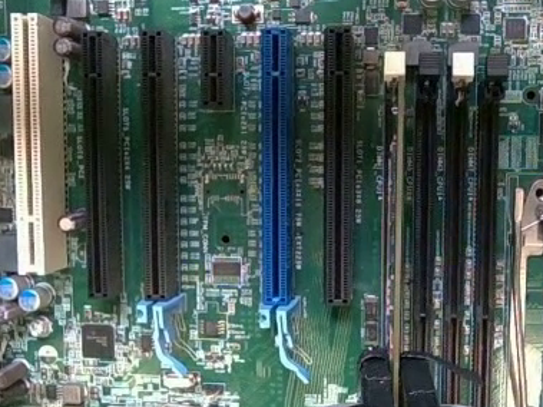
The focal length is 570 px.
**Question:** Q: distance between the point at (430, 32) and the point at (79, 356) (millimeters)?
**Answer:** About 167 mm, straight-line.

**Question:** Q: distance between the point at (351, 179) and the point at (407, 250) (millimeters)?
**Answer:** About 30 mm, straight-line.

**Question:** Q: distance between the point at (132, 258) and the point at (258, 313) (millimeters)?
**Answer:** About 48 mm, straight-line.

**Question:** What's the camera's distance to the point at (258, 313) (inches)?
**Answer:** 7.8 in.

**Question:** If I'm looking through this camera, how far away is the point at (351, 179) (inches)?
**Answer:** Depth: 7.3 in.

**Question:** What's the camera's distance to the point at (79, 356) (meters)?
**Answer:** Its depth is about 0.212 m.

